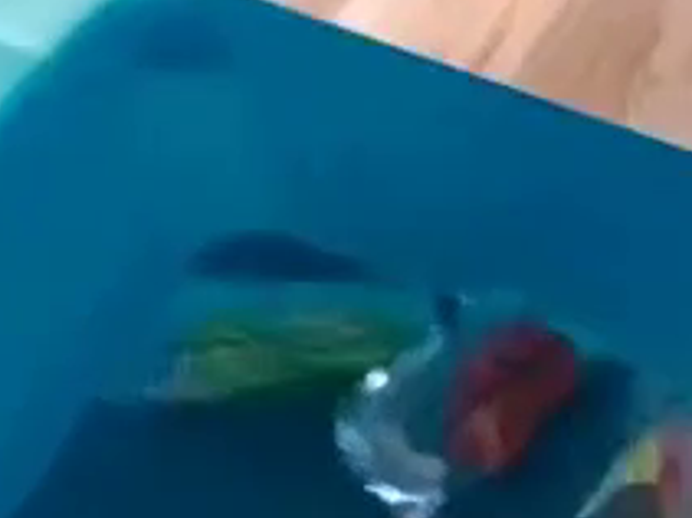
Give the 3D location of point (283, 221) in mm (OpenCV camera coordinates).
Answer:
(-14, -9, 277)

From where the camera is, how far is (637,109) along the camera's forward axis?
11.98 inches

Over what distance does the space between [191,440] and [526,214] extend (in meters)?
0.089

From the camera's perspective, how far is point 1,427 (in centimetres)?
23.7

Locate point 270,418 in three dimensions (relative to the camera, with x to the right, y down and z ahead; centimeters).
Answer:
(-1.6, 3.6, 24.8)

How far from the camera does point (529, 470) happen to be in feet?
0.772

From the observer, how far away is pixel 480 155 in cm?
23.1

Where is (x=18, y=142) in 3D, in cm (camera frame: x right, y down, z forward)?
(-5.8, -2.1, 22.3)

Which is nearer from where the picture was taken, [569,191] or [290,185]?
[569,191]

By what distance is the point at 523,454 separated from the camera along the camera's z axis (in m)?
0.238

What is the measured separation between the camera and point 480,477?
0.233 metres

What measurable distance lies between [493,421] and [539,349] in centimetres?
2.3

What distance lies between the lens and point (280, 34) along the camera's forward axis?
237 millimetres

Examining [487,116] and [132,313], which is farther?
[132,313]

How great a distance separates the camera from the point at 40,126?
0.227 m

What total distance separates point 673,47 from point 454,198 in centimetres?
11.8

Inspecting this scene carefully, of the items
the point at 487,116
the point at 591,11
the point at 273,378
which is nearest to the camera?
the point at 487,116

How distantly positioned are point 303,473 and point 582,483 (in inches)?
2.42

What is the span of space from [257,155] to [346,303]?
0.137ft

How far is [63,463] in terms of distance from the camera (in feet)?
0.806

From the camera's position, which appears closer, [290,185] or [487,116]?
[487,116]

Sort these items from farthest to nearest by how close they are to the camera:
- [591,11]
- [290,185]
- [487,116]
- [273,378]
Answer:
[591,11]
[290,185]
[273,378]
[487,116]
